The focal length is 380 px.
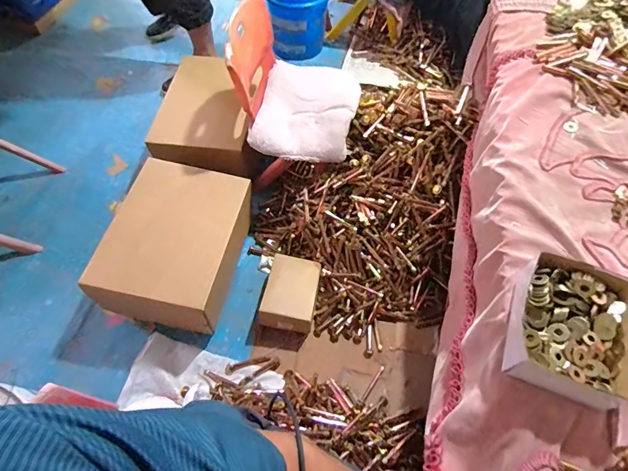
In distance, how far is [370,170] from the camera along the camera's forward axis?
102.8cm

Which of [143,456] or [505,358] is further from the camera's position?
[505,358]

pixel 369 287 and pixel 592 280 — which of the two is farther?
pixel 369 287

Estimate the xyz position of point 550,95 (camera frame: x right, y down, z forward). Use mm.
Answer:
(487, -288, 785)

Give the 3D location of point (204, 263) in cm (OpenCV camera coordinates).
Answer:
(-25.9, 6.7, 90.3)

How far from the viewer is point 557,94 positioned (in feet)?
2.582

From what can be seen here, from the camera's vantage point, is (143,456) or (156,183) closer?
(143,456)

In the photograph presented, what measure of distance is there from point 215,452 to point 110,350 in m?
0.850

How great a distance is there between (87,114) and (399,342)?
4.434ft

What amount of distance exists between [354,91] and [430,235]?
0.461m

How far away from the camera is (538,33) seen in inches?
35.58

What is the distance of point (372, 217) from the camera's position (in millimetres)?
1042

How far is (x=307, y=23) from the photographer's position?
1.522m

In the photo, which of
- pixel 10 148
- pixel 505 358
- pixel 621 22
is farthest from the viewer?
pixel 10 148

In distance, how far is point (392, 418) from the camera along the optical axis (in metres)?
0.909

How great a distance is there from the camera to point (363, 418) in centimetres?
89.2

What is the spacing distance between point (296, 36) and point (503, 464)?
154.2 centimetres

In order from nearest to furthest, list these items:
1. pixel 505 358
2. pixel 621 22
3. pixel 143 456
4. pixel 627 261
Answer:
pixel 143 456 < pixel 505 358 < pixel 627 261 < pixel 621 22

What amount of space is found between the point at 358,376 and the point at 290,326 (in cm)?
21.9

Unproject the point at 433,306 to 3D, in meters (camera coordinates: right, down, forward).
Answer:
(0.327, 0.193, 1.045)

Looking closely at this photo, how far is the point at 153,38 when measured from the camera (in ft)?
5.321

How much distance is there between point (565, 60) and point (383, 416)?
35.44 inches

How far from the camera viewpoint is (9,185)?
1210 mm
